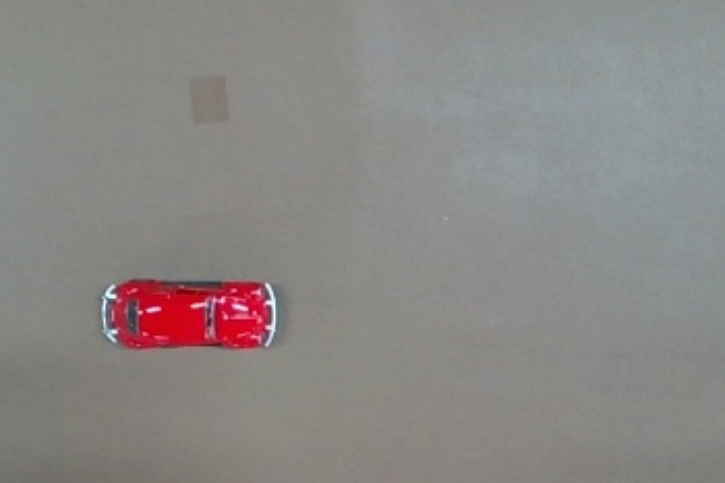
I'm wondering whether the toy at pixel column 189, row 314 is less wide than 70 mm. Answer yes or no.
yes
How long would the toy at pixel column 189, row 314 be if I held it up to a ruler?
119 mm
